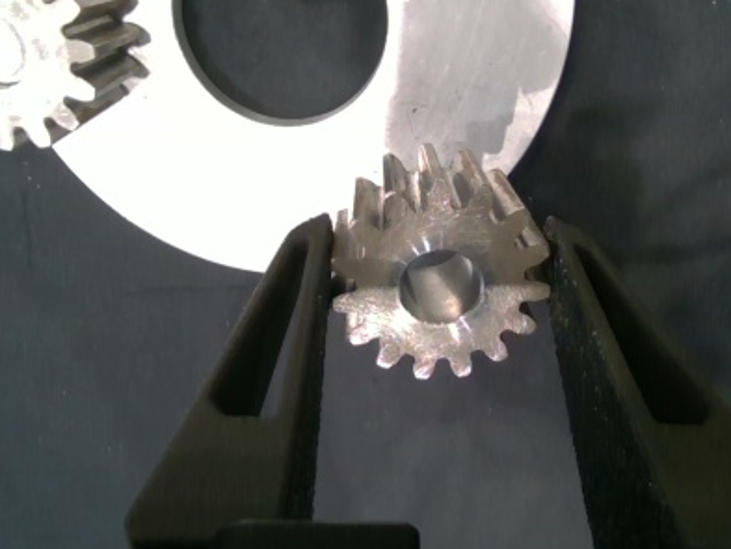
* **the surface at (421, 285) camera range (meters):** 0.12
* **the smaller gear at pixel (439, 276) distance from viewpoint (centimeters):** 12
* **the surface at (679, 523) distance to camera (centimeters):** 6
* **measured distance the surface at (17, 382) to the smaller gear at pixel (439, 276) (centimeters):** 16
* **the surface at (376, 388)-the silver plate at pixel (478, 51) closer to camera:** silver plate at pixel (478, 51)
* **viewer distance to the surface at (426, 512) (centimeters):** 23
